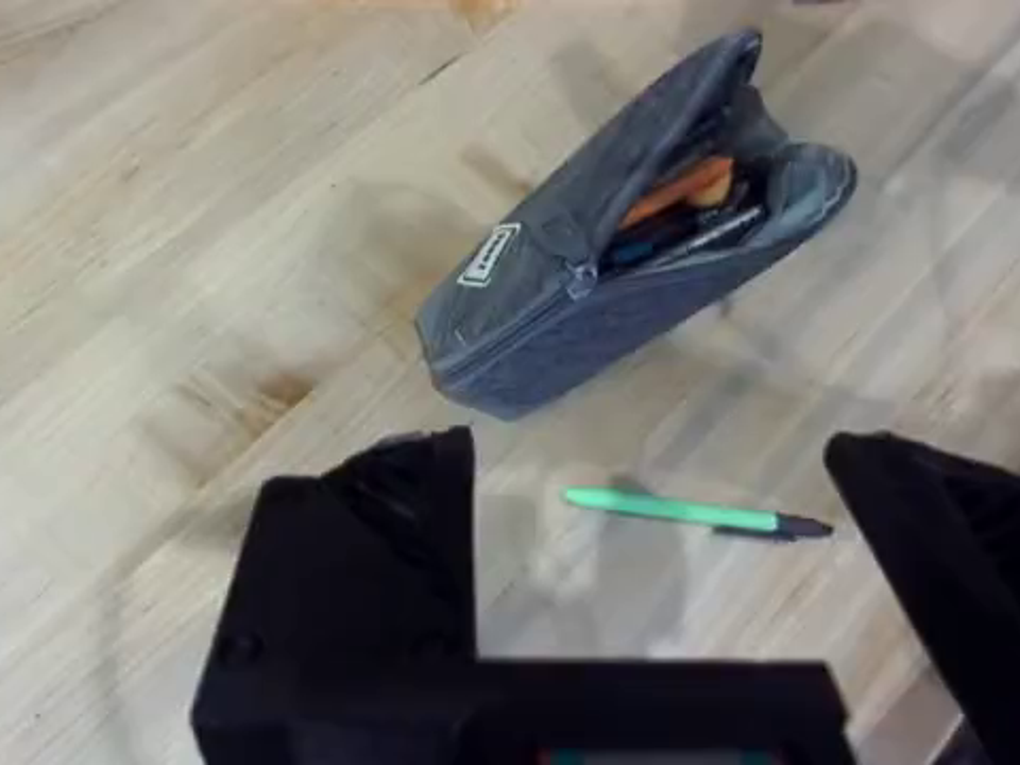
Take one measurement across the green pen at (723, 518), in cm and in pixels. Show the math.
Physical span ≈ 14.6 cm
Endpoints: (563, 494), (830, 534)
Apparent span = √((830 − 563)² + (534 − 494)²) = 270 px
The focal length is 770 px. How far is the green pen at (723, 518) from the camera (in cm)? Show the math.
Distance from the camera = focal length × physical span / apparent span = 770 × 14.6 / 270 = 41.6 cm
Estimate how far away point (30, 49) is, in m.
0.402
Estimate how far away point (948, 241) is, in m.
0.471
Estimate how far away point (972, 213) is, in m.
0.478
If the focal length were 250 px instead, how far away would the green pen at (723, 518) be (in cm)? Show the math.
Distance from the camera = focal length × physical span / apparent span = 250 × 14.6 / 270 = 13.5 cm
